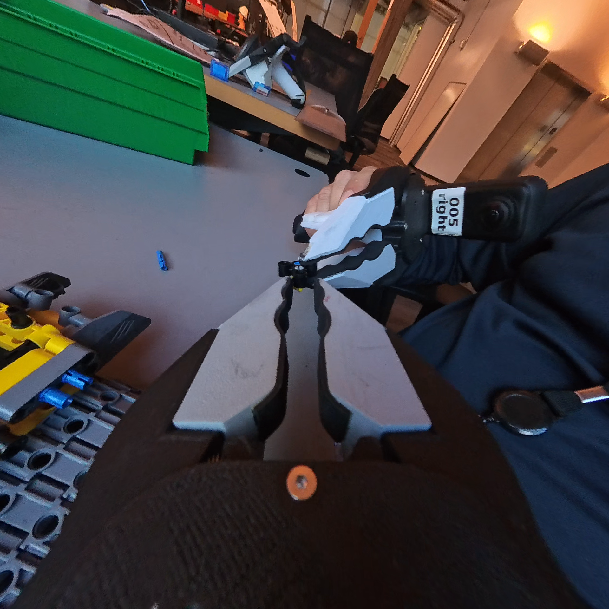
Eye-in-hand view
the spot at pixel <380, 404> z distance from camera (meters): 0.068
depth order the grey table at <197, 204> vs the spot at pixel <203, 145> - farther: spot at pixel <203, 145>
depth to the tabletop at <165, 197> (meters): 0.307
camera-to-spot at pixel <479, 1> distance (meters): 4.237
